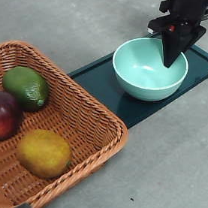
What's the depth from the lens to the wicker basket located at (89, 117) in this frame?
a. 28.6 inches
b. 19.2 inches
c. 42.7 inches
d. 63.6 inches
b.
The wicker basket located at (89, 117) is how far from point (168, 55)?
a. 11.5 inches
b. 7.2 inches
b.
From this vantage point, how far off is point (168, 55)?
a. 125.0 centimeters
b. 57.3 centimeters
b.
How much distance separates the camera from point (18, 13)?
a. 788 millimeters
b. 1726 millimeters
a.
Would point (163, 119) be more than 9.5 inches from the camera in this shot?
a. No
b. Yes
b.
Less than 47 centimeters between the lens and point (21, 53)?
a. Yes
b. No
b.
